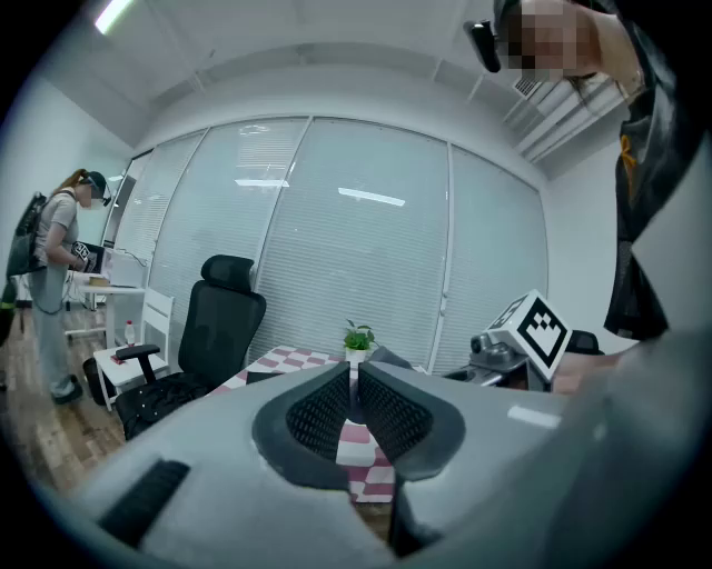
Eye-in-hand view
measured depth of the surface at [478, 183]: 102 cm
spatial distance the surface at [355, 296] to the surface at [319, 397]: 85 cm
the surface at [471, 306] depth (from camera): 93 cm
